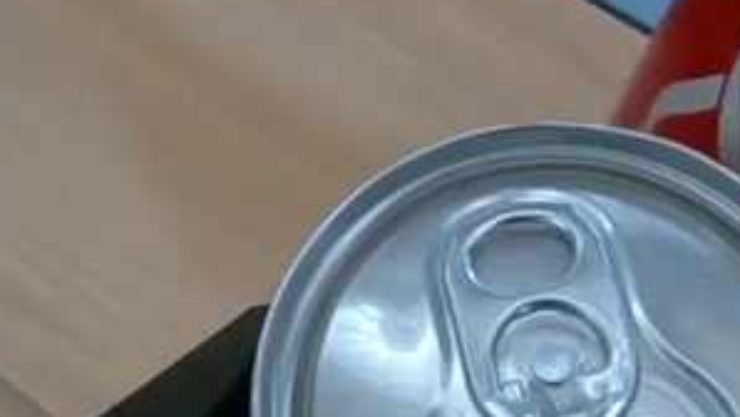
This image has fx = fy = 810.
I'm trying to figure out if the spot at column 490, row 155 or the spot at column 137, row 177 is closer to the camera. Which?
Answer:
Looking at the spot at column 490, row 155 and the spot at column 137, row 177, what sits nearer the lens is the spot at column 490, row 155.
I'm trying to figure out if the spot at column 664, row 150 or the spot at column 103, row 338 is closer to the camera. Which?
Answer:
Looking at the spot at column 664, row 150 and the spot at column 103, row 338, what sits nearer the lens is the spot at column 664, row 150.
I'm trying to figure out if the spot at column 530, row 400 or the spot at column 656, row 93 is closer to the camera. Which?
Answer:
Looking at the spot at column 530, row 400 and the spot at column 656, row 93, what sits nearer the lens is the spot at column 530, row 400.
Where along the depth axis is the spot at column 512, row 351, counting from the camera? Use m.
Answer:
In this image, the depth of the spot at column 512, row 351 is roughly 0.078 m.
